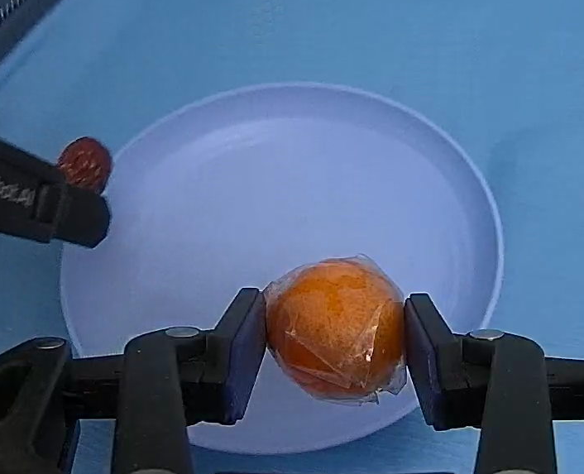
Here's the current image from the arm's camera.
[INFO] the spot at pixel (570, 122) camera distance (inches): 13.0
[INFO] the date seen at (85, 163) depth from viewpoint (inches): 8.5
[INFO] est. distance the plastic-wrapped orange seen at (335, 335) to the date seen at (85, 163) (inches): 5.0
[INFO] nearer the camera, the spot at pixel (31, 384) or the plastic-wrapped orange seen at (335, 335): spot at pixel (31, 384)
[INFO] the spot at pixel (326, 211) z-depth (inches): 11.9
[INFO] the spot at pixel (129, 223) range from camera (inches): 12.2
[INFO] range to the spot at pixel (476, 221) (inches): 10.8
